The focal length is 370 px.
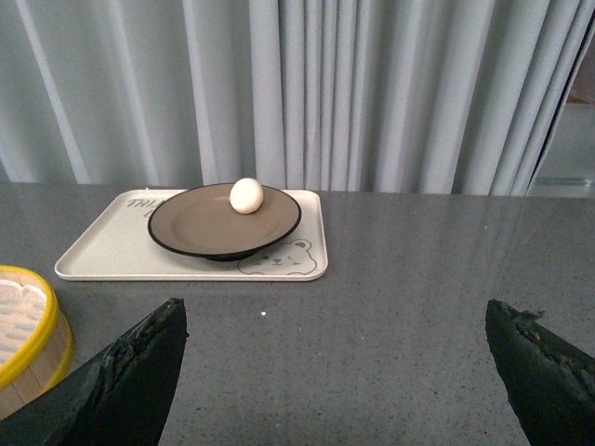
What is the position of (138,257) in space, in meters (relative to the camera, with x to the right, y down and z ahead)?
(-0.231, 0.044, 0.538)

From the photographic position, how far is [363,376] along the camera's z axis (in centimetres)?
35.4

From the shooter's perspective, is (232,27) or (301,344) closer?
(301,344)

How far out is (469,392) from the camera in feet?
1.13

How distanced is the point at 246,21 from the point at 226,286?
427 millimetres

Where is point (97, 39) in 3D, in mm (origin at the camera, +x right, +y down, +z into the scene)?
(-346, -325, 633)

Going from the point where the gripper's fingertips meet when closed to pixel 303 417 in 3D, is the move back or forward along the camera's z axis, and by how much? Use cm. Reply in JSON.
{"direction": "forward", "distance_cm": 21.3}

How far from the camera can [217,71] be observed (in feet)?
2.08

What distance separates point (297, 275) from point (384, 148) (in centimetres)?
34.0

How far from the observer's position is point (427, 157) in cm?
72.2

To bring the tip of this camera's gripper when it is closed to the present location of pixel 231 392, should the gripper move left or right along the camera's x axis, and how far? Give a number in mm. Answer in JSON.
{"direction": "left", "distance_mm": 69}

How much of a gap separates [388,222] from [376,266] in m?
0.14

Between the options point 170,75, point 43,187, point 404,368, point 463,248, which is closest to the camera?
point 404,368

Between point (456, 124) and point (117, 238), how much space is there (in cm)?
60.9

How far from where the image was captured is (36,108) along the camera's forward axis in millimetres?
702

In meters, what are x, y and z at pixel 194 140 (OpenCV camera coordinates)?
(-0.203, -0.171, 0.728)

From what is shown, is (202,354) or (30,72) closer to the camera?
(202,354)

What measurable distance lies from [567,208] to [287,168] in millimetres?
536

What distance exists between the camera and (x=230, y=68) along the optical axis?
64.3cm

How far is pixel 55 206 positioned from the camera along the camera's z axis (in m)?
0.69

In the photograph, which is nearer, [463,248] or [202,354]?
[202,354]

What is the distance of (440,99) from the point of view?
654 mm

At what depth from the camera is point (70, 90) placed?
66.0cm

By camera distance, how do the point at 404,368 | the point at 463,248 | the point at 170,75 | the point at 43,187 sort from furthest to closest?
the point at 43,187
the point at 170,75
the point at 463,248
the point at 404,368

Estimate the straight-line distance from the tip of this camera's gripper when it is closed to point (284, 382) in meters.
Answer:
0.27

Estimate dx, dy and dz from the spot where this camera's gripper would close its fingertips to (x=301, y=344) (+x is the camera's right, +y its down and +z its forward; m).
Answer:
(-0.004, 0.100, 0.289)

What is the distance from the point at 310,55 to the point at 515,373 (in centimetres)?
60.5
